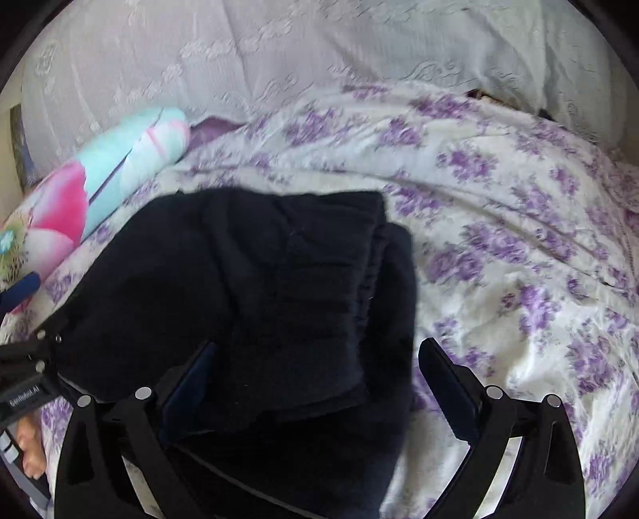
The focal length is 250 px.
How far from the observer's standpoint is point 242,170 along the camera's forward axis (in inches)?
10.44

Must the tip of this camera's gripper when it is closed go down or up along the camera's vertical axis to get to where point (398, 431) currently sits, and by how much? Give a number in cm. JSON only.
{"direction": "down", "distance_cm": 3.4}

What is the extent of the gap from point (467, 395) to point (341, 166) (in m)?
0.216

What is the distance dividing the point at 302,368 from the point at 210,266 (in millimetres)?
80

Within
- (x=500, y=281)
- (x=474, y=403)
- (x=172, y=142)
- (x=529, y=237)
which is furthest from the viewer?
(x=172, y=142)

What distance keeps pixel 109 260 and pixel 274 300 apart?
0.158 m

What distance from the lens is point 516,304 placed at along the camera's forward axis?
126 mm

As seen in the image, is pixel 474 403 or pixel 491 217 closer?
pixel 474 403

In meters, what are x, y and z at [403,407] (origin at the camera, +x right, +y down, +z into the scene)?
(0.037, 0.061, 0.094)

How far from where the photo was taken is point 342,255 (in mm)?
109

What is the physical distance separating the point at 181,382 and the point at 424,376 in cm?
10.1

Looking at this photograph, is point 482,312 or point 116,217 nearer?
point 482,312

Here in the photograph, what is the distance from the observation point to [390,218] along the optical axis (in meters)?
0.187

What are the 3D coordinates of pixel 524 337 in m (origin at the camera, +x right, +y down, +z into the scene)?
(0.128, 0.042, 0.111)

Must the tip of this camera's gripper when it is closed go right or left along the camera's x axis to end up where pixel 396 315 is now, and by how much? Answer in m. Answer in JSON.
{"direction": "right", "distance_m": 0.036}

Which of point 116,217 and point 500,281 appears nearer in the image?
point 500,281

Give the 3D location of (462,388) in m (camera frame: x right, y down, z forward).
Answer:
(0.049, 0.041, 0.069)

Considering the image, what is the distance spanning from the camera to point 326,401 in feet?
0.268

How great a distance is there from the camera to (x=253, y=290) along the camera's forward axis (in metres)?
0.111

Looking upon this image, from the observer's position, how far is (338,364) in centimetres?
8.3

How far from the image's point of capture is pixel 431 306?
0.439 ft

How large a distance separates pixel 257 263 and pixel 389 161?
16.5cm

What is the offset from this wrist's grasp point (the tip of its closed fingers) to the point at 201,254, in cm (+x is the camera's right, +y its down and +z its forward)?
(-7.1, -4.6, 0.4)

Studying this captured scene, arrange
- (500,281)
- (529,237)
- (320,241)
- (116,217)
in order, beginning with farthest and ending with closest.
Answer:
(116,217) > (529,237) > (500,281) > (320,241)

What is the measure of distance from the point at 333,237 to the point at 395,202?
4.25 inches

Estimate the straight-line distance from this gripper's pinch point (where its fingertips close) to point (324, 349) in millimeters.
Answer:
44

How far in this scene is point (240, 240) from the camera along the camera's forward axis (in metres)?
0.128
